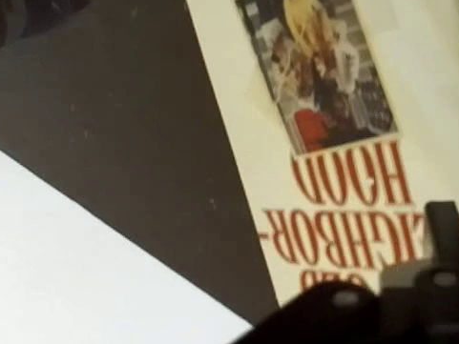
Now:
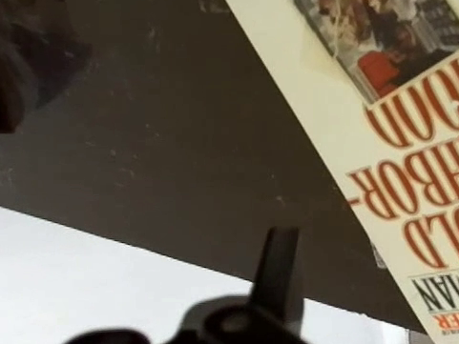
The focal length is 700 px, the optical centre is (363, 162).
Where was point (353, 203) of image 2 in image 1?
[262, 237]
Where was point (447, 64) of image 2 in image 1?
[370, 143]
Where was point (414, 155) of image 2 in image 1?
[325, 214]
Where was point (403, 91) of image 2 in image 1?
[327, 153]
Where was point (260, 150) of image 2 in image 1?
[207, 151]
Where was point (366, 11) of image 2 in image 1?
[312, 72]
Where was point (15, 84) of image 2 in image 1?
[0, 14]
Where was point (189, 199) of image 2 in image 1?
[131, 174]
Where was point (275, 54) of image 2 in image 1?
[224, 81]
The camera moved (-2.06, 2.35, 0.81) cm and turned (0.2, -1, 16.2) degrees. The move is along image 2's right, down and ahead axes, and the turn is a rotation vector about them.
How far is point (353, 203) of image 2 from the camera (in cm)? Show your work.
Same point in image 1: (262, 237)
Lens distortion: small
Corrected for the turn = (262, 237) rotated by (-0.2, 1, -16.2) degrees = (299, 263)
Disparity in y = 263 - 203 = 60 px
Pixels from centre = 263 - 162 = 101 px
Depth = (focal length * move down - pixels from centre * move ahead) / disparity = (700 * 2.35 - 101 * 0.81) / 60 = (1645 - 81.81) / 60 = 1563.19 / 60 = 26.1 cm
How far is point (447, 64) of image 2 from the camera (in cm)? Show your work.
Same point in image 1: (370, 143)
Lens distortion: small
Corrected for the turn = (370, 143) rotated by (-0.2, 1, -16.2) degrees = (377, 142)
Disparity in y = 142 - 64 = 78 px
Pixels from centre = 142 - 162 = -20 px
Depth = (focal length * move down - pixels from centre * move ahead) / disparity = (700 * 2.35 - (-20) * 0.81) / 78 = (1645 - (-16.2)) / 78 = 1661.2 / 78 = 21.3 cm
